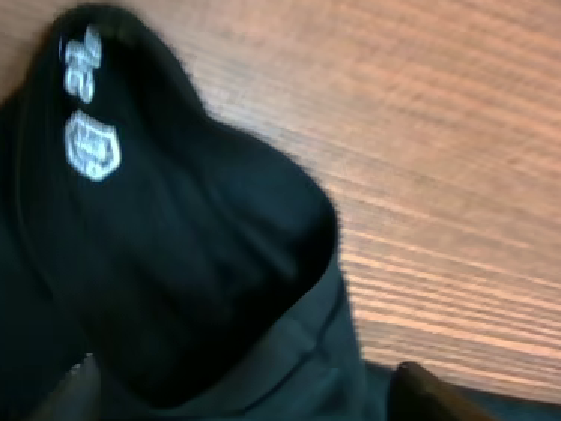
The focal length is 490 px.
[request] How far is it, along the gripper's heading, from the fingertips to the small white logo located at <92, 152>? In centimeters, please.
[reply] 6.7
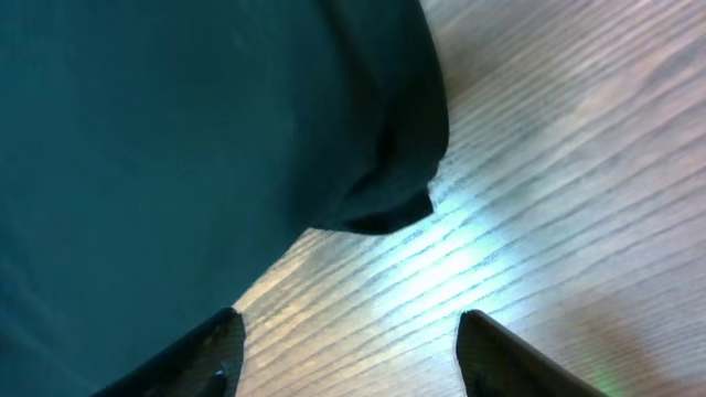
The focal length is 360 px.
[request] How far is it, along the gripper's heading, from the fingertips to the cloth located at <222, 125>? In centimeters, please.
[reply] 7.2
